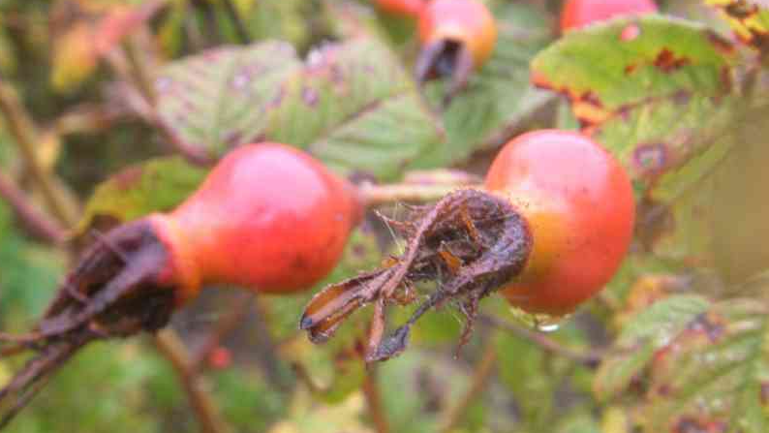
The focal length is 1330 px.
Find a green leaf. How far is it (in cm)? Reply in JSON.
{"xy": [302, 103], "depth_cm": 16.1}
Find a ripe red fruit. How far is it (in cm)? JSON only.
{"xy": [180, 257], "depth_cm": 14.2}
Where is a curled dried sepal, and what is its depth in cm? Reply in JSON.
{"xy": [77, 318], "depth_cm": 14.1}
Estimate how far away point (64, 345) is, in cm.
14.4
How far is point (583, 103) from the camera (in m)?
0.143
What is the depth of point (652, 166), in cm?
14.1
